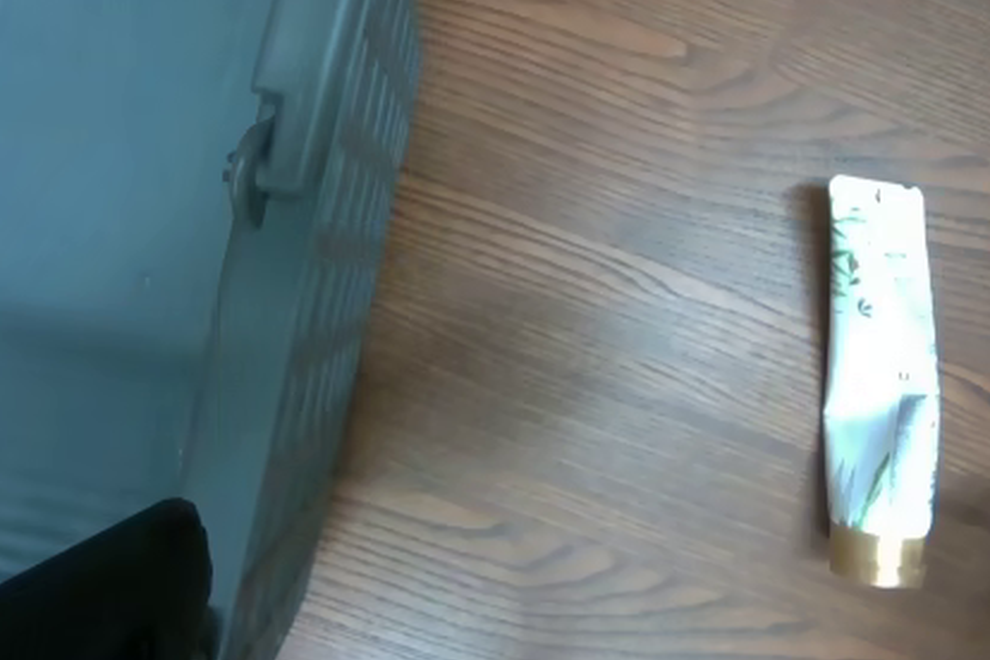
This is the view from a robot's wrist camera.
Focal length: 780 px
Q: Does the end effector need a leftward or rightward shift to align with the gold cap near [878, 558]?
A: Right
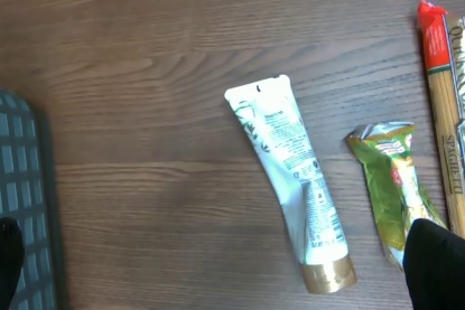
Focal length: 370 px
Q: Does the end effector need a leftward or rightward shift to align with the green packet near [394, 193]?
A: Right
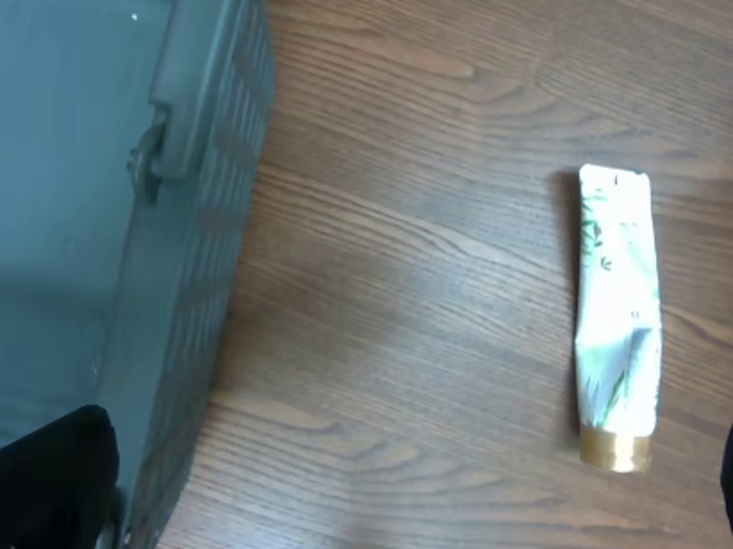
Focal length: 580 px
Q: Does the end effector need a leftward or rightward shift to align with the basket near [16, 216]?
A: Left
